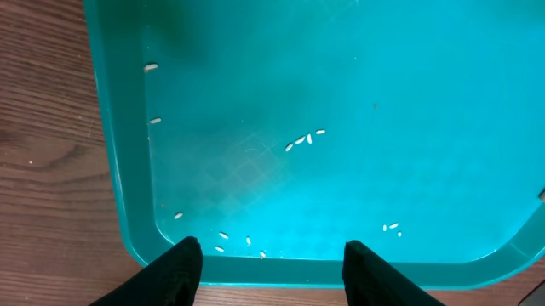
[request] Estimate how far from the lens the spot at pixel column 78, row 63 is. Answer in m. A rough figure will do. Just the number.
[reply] 0.13
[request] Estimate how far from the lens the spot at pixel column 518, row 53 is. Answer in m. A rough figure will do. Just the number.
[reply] 0.14
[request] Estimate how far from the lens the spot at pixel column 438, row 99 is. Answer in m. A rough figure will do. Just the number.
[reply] 0.15
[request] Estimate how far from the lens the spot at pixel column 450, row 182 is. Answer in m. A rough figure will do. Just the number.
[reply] 0.18
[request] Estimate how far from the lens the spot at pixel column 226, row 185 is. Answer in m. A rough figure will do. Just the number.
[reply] 0.17
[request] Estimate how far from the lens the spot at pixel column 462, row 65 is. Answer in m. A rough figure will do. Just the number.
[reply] 0.14
